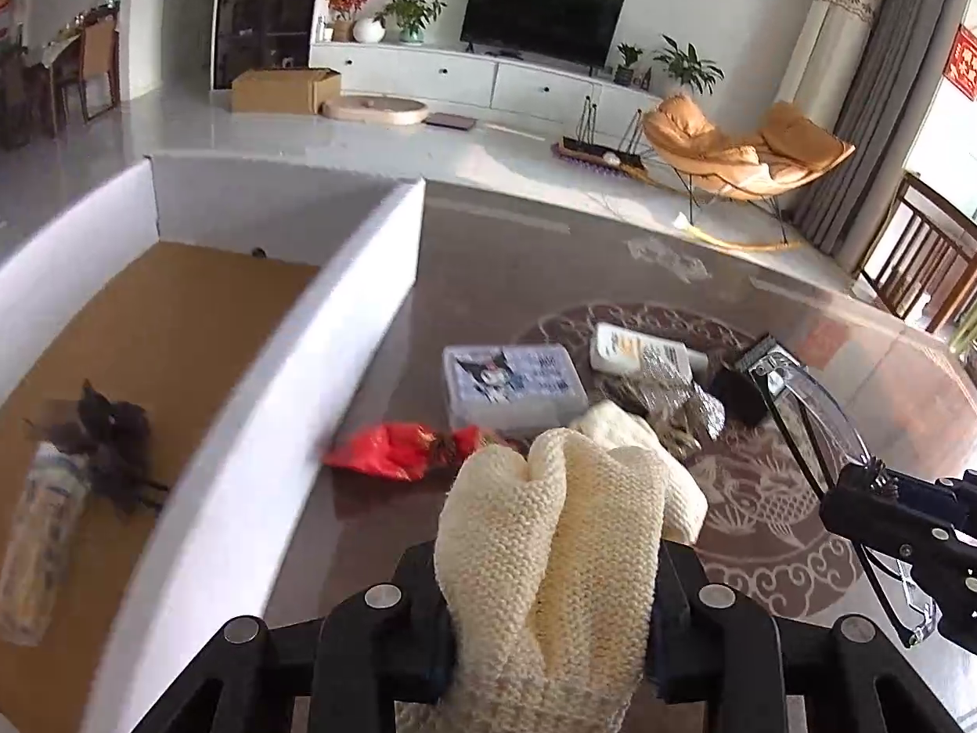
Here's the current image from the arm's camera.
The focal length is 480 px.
Query: After a horizontal flip of the picture, which one should I tell a viewer is the leftmost, the silver foil packet at x=677, y=402 or the red packet at x=390, y=451?
Result: the silver foil packet
Query: In a mirrored copy of this image, which would be further left, the red packet at x=390, y=451 or the cream knitted glove at x=556, y=528?
Result: the cream knitted glove
Query: Would the cream knitted glove at x=556, y=528 need a longer hook than the silver foil packet at x=677, y=402 to pull it in to the camera?
Result: no
